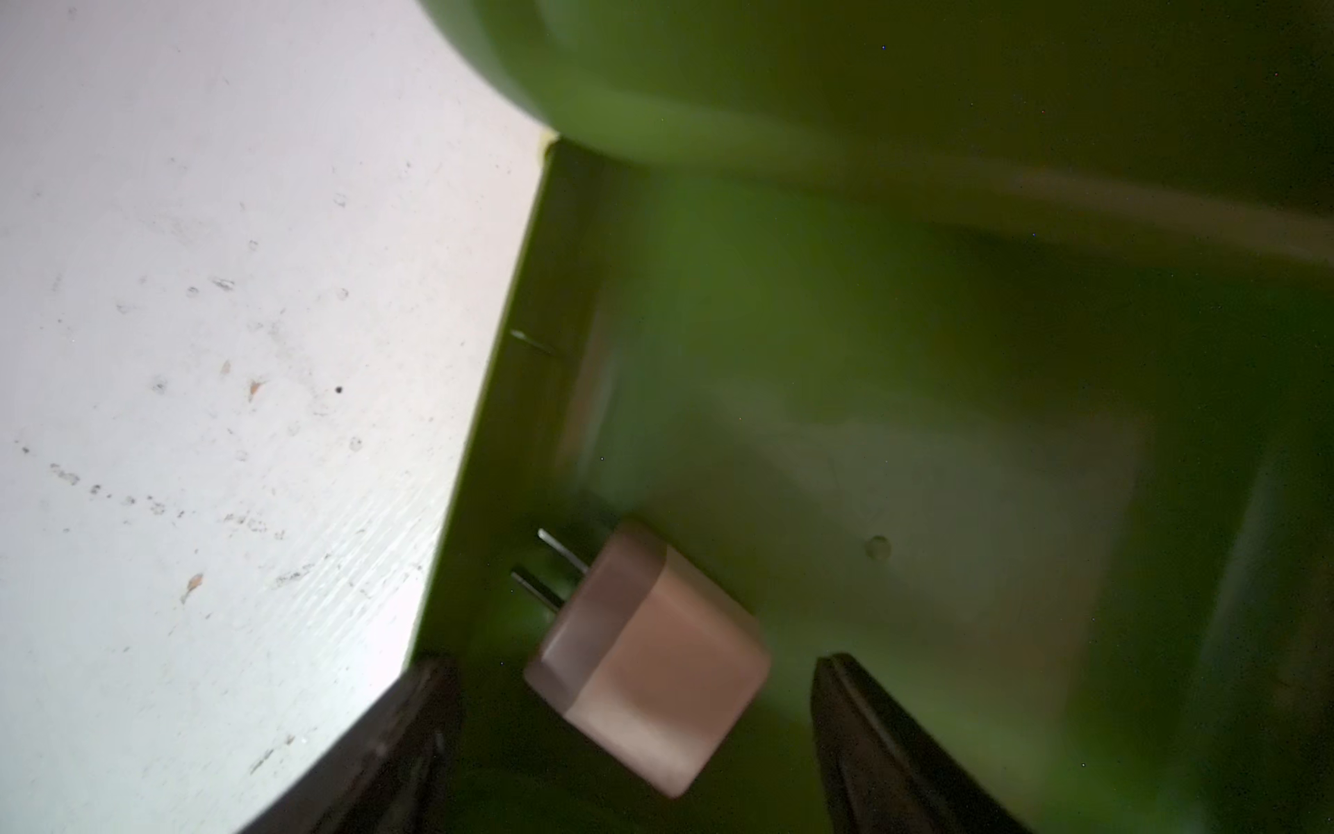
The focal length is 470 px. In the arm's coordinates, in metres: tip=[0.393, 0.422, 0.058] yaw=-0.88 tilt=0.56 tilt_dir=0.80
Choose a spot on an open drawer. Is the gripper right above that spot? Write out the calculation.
Open drawer: pixel (901, 446)
Where the gripper would land: (654, 664)
Offset right in the picture ≈ 0.065 m
Offset up in the picture ≈ 0.046 m
Picture right, in the arm's axes = (cos(yaw), sin(yaw)) = (cos(-0.88), sin(-0.88)) = (0.637, -0.771)
Picture up, in the arm's axes = (-sin(yaw), cos(yaw)) = (0.771, 0.637)
Move = offset right * picture right + offset up * picture up = 0.065 * (0.637, -0.771) + 0.046 * (0.771, 0.637) = (0.077, -0.021) m
New position = tip + move = (0.393, 0.422) + (0.077, -0.021) = (0.470, 0.401) m
Distance to move = sqrt(0.077^2 + (-0.021)^2) = 0.080 m
Lined up (within 0.02 m)? 0.080 >= 0.02, so no
